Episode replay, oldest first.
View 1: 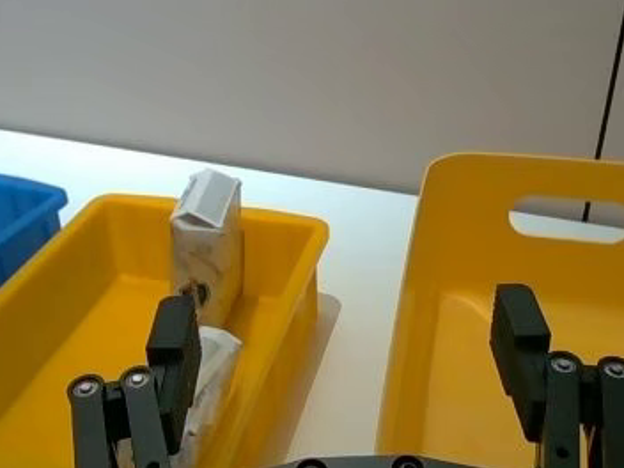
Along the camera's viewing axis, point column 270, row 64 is 63.4 cm out.
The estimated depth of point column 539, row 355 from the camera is 16.3 cm.
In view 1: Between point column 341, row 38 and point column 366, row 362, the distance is 28.7 cm.
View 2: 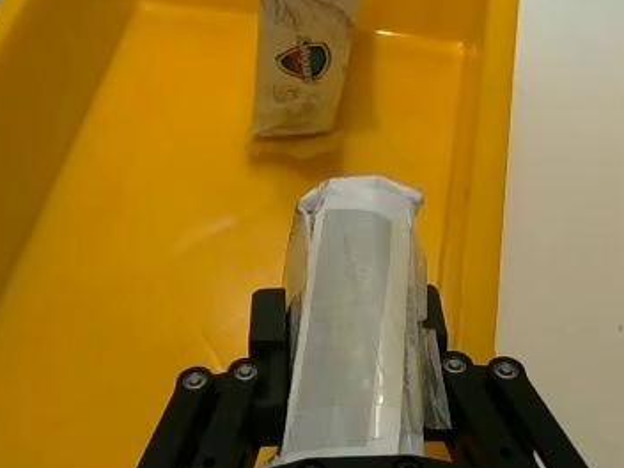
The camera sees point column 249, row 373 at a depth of 15.4 cm.
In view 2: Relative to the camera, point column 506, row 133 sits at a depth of 20.8 cm.
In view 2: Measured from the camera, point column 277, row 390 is 15.1 cm away.
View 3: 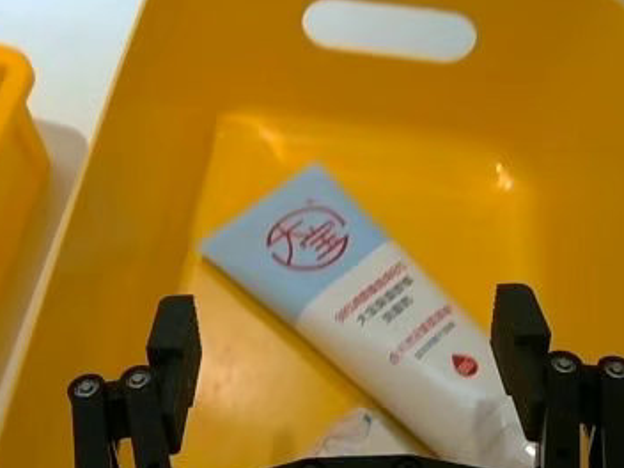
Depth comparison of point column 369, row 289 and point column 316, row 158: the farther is point column 316, row 158.
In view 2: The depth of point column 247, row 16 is 31.9 cm.
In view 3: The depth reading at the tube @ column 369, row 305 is 31.6 cm.
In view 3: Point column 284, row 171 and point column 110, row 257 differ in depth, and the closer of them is point column 110, row 257.
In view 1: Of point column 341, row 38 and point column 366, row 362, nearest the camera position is point column 366, row 362.
